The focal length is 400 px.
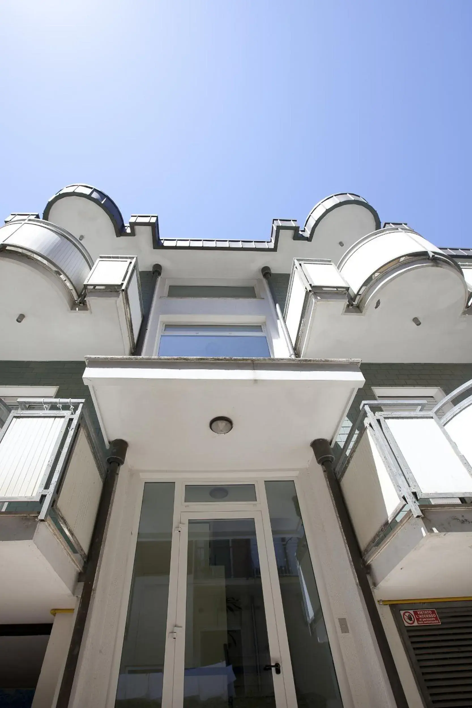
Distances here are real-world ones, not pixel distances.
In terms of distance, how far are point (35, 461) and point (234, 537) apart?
8.80ft

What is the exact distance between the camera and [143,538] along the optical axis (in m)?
5.07

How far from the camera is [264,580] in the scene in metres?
4.69

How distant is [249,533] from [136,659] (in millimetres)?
1808

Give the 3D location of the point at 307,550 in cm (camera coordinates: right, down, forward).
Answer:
(89, 243, 498)

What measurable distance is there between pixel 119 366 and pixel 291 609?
3.38 meters

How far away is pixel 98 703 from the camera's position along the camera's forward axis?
362 cm

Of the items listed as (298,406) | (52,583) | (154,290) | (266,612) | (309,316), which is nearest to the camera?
(52,583)

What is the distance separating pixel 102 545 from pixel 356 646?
9.33 feet

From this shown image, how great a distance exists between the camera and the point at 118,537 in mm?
4820

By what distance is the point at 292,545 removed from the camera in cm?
505

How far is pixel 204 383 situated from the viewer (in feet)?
15.9

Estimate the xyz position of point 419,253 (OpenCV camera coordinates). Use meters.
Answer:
(3.23, -1.78, 7.09)

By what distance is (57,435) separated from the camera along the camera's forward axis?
391cm

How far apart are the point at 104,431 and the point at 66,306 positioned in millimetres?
2861

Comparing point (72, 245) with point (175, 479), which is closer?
point (175, 479)

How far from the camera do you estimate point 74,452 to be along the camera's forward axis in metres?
4.02

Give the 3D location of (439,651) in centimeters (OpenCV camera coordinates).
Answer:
(201, 294, 398)

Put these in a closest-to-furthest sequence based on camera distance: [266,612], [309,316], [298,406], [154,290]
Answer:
[266,612] < [298,406] < [309,316] < [154,290]

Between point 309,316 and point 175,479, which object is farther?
point 309,316

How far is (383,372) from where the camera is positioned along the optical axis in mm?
7484

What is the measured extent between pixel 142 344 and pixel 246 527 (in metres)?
4.04

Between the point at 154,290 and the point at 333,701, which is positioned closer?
the point at 333,701
